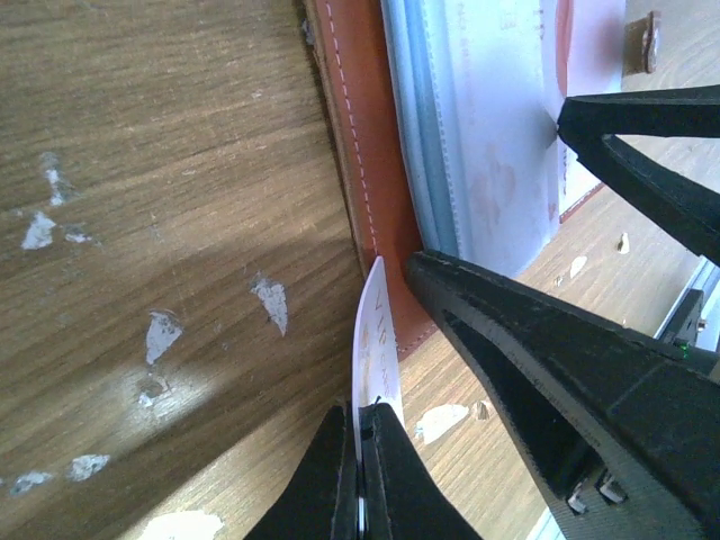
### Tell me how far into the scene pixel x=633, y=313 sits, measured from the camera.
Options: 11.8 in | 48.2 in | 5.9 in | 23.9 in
11.8 in

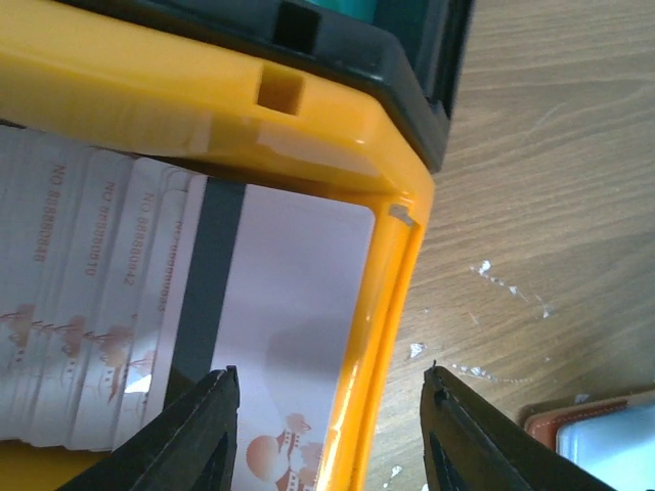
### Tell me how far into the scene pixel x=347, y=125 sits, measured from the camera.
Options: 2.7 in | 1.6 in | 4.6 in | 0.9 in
2.7 in

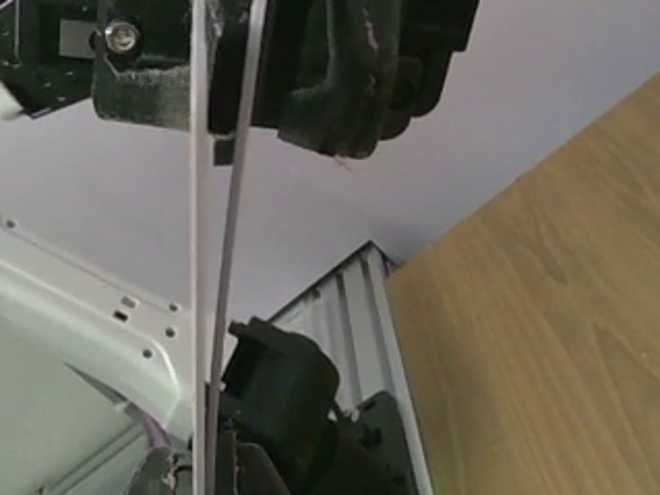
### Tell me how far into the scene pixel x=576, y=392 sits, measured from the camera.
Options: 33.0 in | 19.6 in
19.6 in

